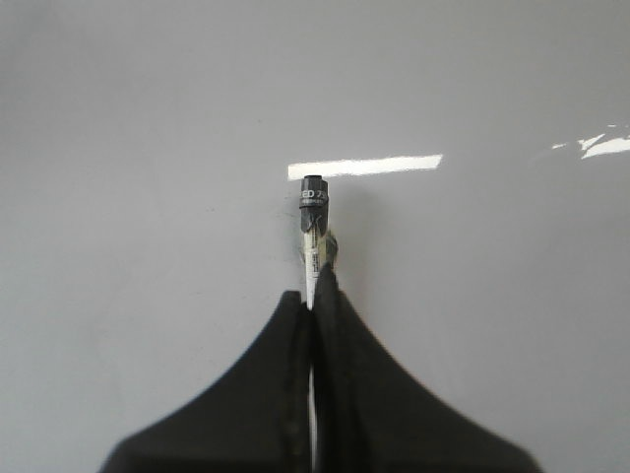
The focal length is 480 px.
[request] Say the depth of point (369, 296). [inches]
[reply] It's about 14.9in away.
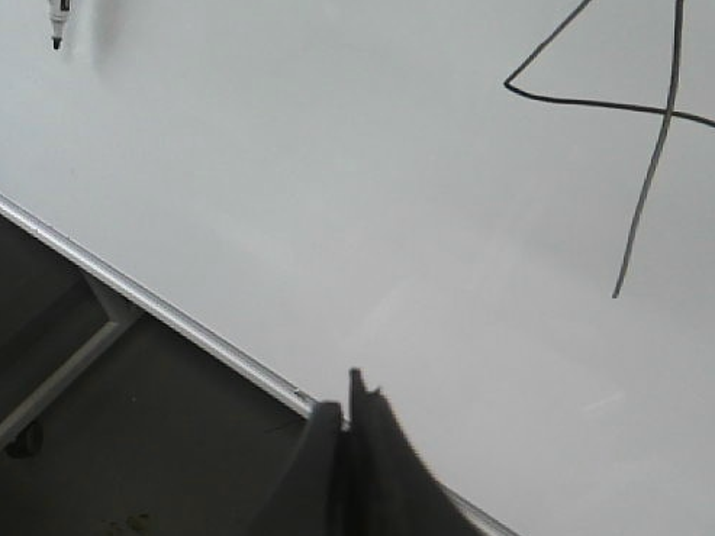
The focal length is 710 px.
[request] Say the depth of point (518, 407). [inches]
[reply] It's about 16.2in away.
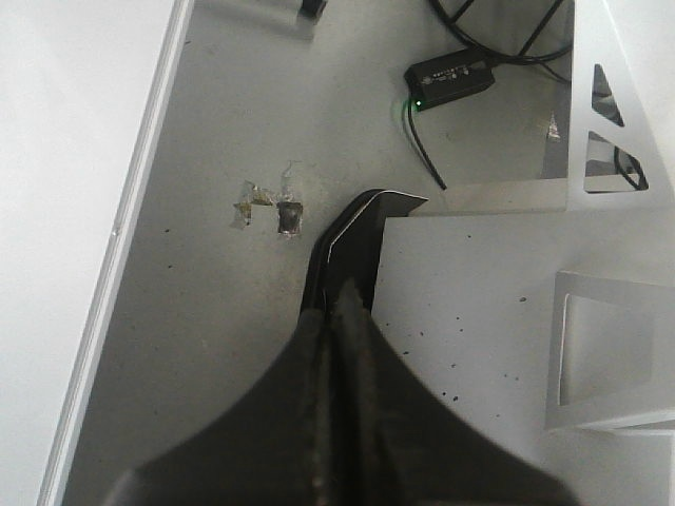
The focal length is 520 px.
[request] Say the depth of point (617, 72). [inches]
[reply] It's about 14.8in away.
